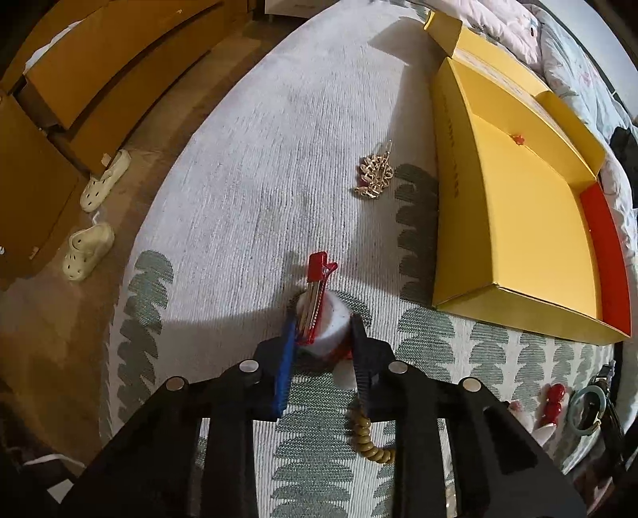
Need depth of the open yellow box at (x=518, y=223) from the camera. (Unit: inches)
6.5 in
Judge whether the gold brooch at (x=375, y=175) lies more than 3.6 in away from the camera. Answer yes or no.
yes
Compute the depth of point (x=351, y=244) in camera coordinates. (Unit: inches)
5.4 in
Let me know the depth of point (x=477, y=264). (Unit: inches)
3.7 in
